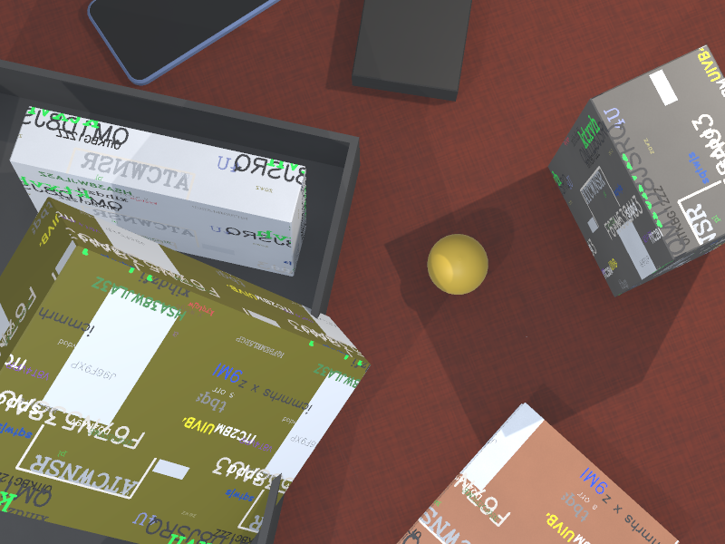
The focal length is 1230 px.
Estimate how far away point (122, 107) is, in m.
0.804
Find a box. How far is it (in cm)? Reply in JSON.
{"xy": [649, 170], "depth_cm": 66.9}
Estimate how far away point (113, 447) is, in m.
0.666
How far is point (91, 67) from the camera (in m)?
0.848
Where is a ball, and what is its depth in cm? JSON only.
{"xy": [458, 264], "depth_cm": 78.6}
